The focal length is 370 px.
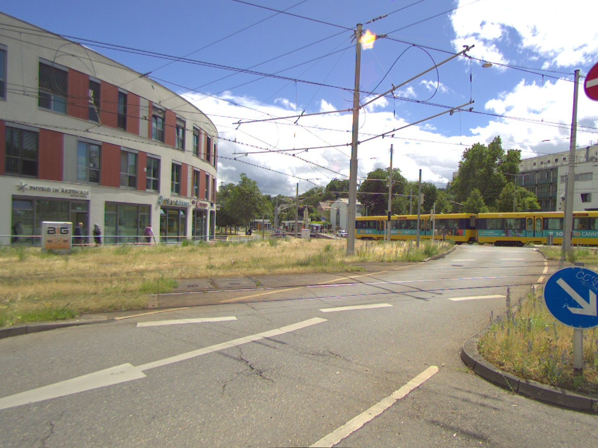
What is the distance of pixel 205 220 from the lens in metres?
41.1

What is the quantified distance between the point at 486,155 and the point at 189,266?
76.5m

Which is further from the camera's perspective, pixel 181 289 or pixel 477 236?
pixel 477 236

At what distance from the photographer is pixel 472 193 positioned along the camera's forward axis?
212ft

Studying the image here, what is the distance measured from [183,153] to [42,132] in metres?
12.8

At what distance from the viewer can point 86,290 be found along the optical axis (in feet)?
26.6

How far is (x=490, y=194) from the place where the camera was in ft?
235

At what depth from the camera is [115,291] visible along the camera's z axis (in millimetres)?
8090

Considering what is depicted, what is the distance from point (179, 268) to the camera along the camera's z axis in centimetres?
1187

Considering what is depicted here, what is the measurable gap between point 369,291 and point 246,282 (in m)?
3.04

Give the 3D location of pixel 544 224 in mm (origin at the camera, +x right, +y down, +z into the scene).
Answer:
(24363, 58, 35530)

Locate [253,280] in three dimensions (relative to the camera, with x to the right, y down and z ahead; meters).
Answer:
(-1.18, 1.42, 9.72)

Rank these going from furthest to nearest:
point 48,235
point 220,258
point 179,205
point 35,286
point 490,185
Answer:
point 490,185, point 179,205, point 48,235, point 220,258, point 35,286

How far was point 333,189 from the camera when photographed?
1641 inches

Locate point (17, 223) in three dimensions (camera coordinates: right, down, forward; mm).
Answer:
(-18231, -27, 24700)

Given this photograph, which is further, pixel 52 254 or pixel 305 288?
pixel 52 254

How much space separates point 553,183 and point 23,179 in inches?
3193

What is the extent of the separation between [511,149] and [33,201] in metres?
81.7

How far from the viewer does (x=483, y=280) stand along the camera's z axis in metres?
10.0

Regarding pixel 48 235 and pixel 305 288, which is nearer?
pixel 305 288

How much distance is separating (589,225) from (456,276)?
32.3m

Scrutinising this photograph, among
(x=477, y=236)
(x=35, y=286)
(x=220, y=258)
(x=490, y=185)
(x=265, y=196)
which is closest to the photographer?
(x=35, y=286)

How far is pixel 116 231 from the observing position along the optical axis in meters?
27.3
